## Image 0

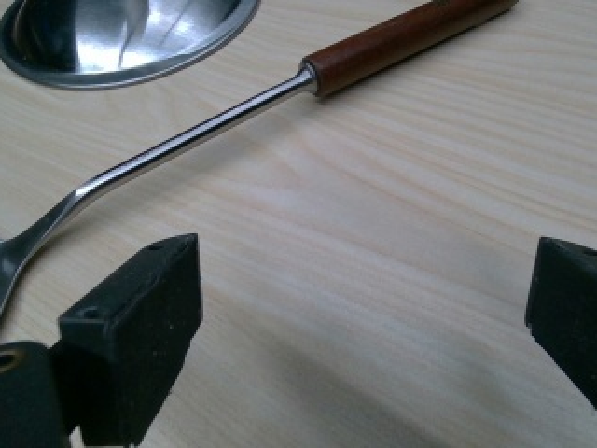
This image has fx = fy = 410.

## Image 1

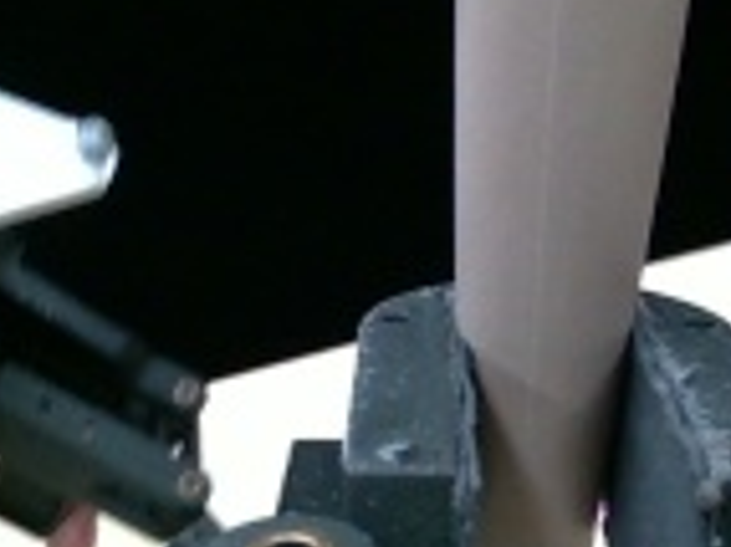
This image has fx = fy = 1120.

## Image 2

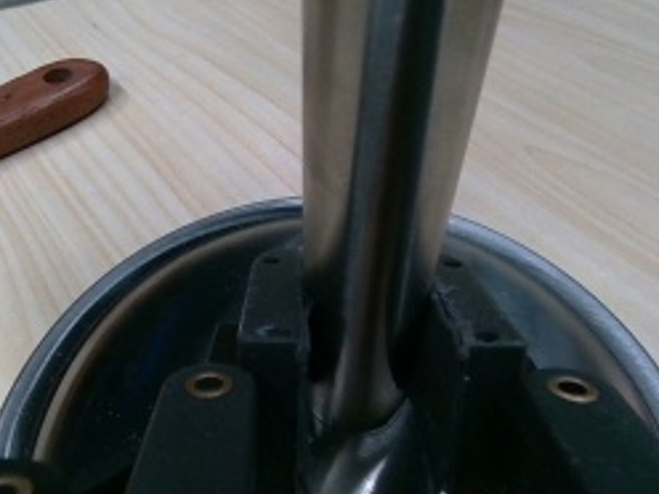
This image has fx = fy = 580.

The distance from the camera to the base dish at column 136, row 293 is 141 millimetres.
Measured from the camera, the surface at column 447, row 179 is 63 millimetres away.
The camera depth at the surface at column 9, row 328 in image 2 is 139 millimetres.
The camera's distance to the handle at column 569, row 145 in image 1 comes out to 78 millimetres.
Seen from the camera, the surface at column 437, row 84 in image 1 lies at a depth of 1209 millimetres.
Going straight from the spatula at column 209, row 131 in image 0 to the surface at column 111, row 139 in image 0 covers 53 millimetres.
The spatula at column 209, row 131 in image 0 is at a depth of 159 millimetres.
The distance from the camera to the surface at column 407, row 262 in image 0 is 132 millimetres.
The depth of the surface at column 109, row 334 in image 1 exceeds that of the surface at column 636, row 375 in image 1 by 149 millimetres.
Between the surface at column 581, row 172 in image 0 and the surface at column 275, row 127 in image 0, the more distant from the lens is the surface at column 275, row 127 in image 0.
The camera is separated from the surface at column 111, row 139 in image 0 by 182 millimetres.
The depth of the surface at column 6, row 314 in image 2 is 141 millimetres.
